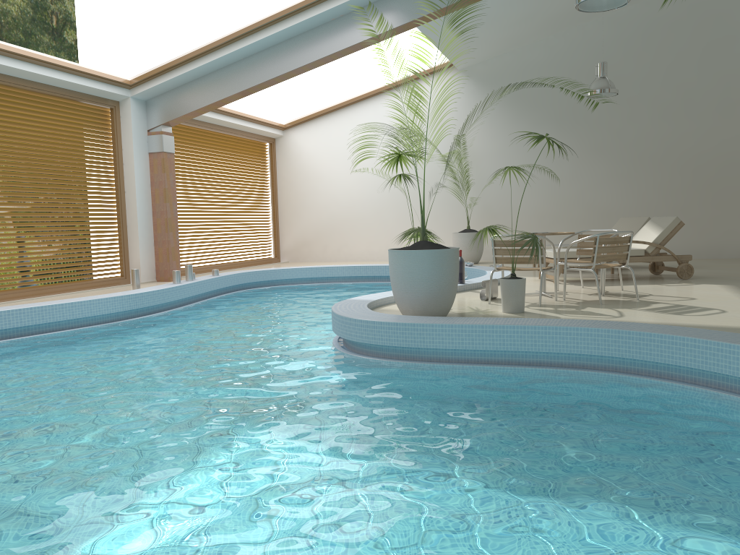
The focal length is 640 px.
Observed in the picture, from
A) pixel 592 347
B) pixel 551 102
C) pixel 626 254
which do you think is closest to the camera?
pixel 592 347

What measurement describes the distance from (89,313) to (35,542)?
577 cm

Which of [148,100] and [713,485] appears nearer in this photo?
[713,485]

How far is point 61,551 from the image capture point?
2.32 metres

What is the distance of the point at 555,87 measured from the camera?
13.2m

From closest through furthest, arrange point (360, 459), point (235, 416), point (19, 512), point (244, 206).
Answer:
point (19, 512), point (360, 459), point (235, 416), point (244, 206)

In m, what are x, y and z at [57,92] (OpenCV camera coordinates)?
(-4.54, -2.69, 9.32)

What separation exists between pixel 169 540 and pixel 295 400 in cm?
187

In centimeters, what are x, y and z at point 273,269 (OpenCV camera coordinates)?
(-183, -14, 1217)

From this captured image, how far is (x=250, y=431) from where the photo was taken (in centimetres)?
362

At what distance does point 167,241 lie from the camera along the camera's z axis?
10890mm

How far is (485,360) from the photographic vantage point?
5132 millimetres

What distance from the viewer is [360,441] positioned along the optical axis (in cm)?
340

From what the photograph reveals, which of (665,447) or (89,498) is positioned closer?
(89,498)

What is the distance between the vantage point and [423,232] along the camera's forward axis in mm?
5926

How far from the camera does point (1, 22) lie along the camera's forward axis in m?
18.3

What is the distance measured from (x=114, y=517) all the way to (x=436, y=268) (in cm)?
362

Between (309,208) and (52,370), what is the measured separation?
34.0 ft

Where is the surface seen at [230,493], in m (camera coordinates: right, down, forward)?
(-0.61, 0.94, 2.78)

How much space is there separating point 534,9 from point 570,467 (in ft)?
33.9

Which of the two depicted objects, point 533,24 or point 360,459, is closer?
point 360,459

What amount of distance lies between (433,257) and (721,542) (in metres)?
3.63

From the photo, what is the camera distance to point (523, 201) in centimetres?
1367
